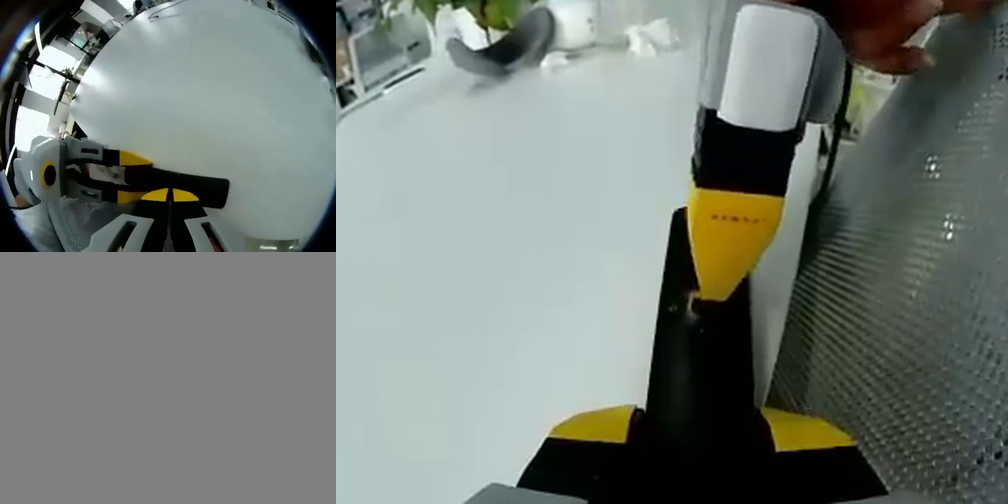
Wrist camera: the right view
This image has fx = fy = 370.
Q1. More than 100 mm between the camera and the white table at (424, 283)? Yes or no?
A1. Yes.

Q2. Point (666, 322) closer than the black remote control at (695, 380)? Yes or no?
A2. No.

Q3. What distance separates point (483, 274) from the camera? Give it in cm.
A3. Roughly 18.9 cm.

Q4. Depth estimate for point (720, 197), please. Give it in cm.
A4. Roughly 9.5 cm.

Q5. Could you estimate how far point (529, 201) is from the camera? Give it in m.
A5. Roughly 0.233 m.

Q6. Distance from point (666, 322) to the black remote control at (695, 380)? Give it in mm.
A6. Roughly 34 mm.

